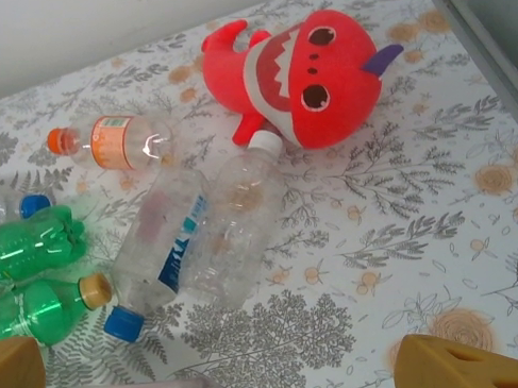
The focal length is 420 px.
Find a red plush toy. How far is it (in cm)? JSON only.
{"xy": [308, 80], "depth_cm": 35.7}
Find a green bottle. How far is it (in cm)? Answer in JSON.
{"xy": [1, 257], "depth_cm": 39.9}
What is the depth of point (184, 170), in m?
0.402
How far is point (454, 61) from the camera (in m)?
0.425
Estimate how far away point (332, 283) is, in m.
0.356
